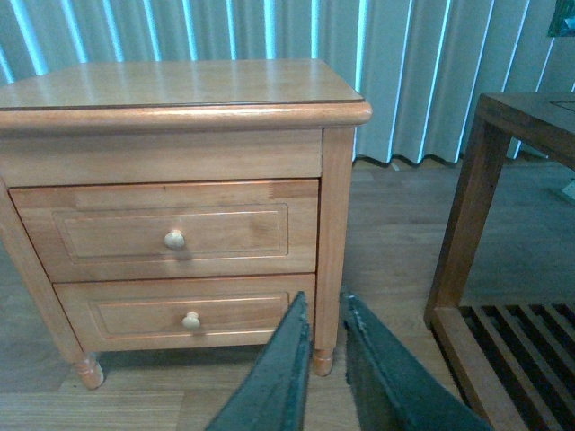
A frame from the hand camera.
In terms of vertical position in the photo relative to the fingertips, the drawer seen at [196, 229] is further up.
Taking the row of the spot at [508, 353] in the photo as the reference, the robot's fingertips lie above it.
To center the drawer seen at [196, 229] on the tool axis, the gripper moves 128 millimetres to the left and 174 millimetres down.
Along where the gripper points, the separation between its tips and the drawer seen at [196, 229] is 320 millimetres.
